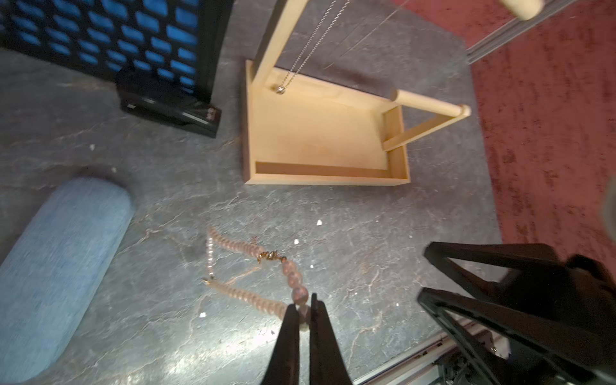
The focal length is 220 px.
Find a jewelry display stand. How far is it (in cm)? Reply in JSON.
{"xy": [326, 134], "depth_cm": 37.4}
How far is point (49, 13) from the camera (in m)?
0.171
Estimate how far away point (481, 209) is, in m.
0.590
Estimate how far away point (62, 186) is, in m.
0.192
